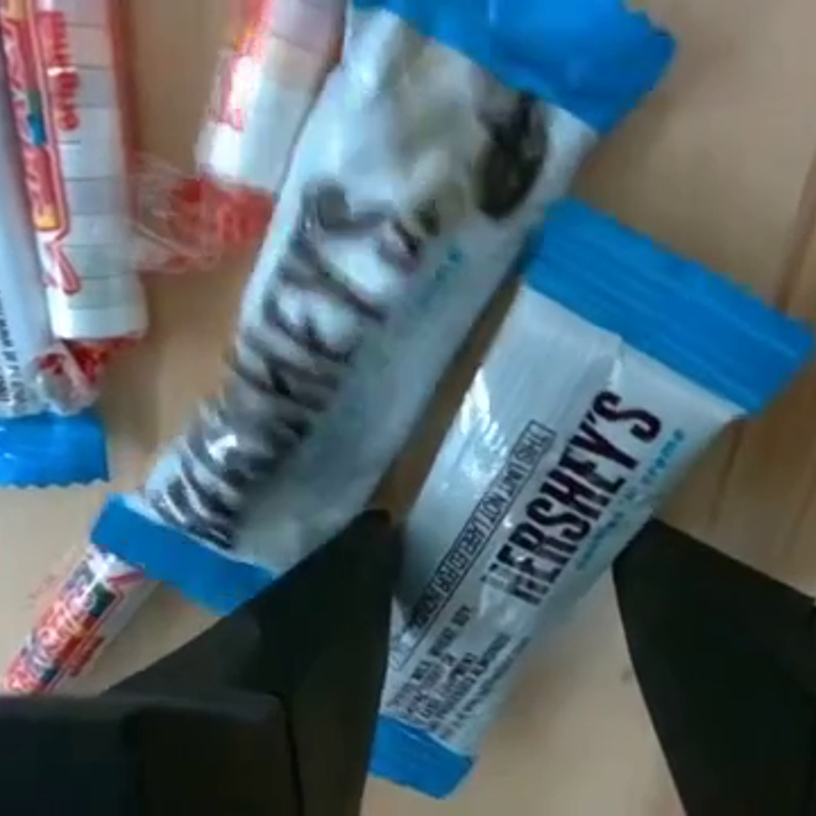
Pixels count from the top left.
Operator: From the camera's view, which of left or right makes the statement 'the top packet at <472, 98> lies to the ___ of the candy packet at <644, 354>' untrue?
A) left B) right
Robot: B
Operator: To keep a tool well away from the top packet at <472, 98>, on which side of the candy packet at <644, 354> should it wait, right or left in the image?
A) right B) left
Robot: A
